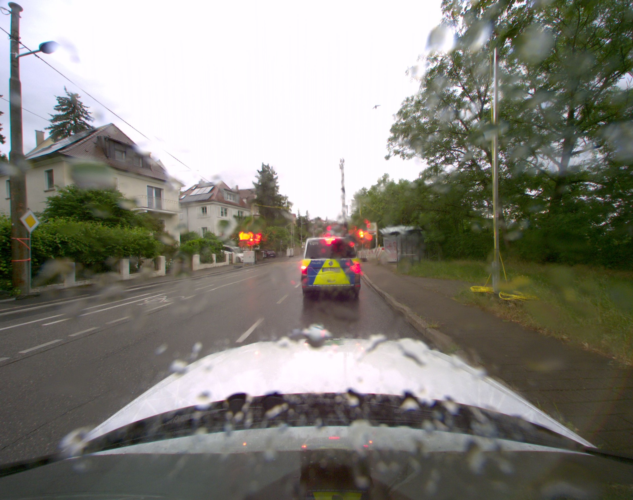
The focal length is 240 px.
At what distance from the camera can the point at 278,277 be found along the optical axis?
1313 centimetres

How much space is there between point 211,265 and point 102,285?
30.8 ft

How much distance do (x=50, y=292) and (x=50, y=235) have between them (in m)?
2.07

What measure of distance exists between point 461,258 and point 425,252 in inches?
190

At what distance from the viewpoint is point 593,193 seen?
11593mm

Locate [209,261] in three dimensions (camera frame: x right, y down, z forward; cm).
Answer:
(-915, 105, 1949)

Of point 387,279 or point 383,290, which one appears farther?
point 387,279

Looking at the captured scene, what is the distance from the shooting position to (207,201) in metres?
34.1

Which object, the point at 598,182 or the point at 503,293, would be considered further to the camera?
the point at 598,182

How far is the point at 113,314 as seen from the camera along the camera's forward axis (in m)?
5.78

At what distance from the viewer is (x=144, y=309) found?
621cm

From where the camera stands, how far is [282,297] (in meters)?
7.79

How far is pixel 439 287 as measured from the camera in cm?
838

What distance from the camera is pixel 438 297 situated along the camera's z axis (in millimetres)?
6535

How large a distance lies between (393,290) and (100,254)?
12.7 metres

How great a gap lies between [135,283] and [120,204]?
7.11 meters

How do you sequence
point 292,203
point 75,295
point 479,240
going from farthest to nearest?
point 292,203
point 479,240
point 75,295

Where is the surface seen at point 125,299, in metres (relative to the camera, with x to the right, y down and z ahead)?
(-6.22, 1.60, 7.54)

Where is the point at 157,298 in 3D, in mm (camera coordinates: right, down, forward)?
(-5184, 1559, 7514)

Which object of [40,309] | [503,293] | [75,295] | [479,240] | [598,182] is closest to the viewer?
[503,293]

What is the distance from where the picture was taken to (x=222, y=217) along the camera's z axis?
35.9m

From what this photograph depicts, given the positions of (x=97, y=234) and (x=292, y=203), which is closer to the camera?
(x=97, y=234)

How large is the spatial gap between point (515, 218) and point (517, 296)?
16.1m
